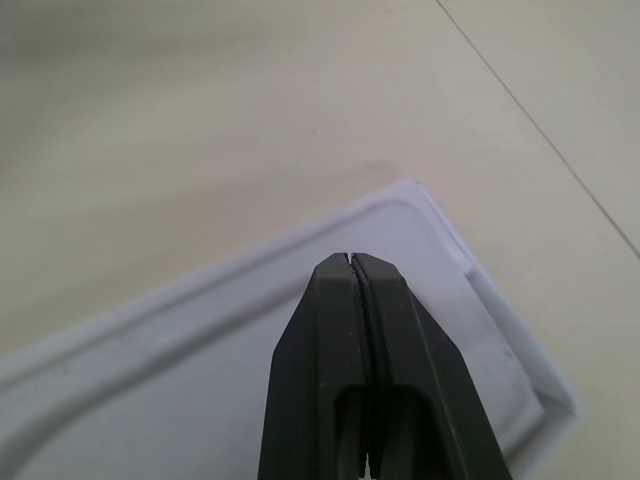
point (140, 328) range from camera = 103 mm
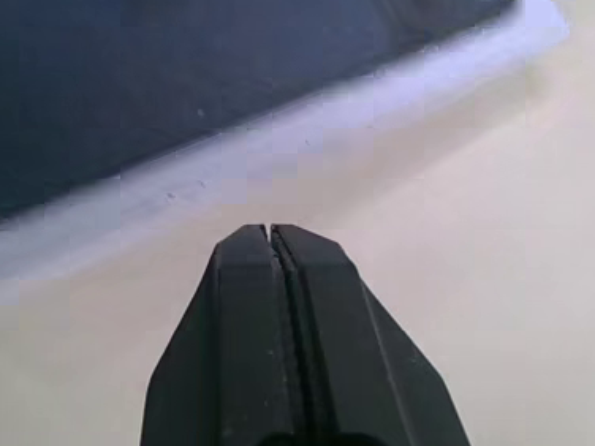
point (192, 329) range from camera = 72 mm
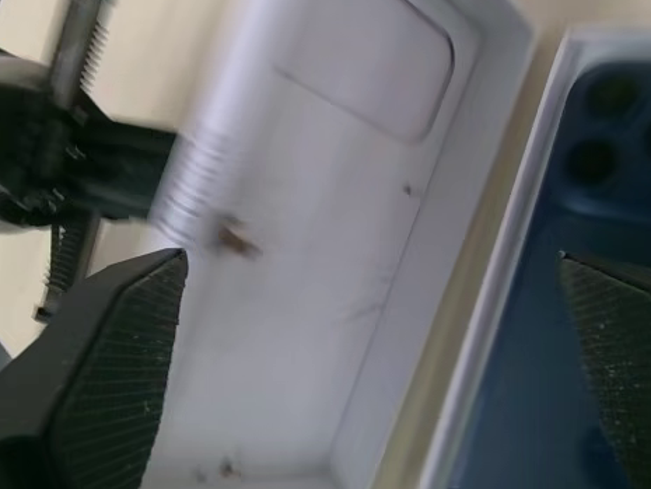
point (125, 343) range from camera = 72 mm
